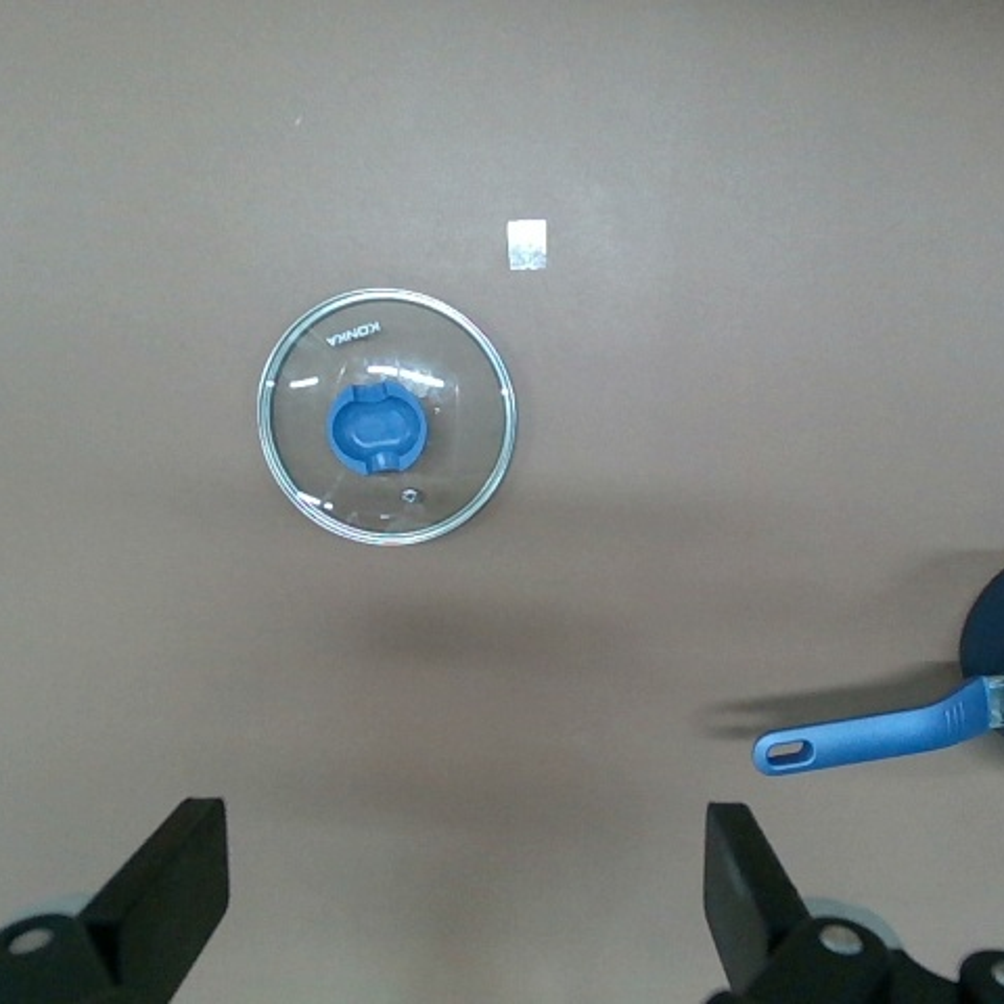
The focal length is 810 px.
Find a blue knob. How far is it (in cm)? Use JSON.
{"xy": [377, 419], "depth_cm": 49.6}
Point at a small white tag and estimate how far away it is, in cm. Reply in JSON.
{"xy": [526, 235], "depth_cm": 52.4}
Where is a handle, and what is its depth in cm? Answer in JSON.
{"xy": [977, 710], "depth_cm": 50.9}
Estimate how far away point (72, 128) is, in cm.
50.8
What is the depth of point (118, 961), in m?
0.112
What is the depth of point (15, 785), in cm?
59.9
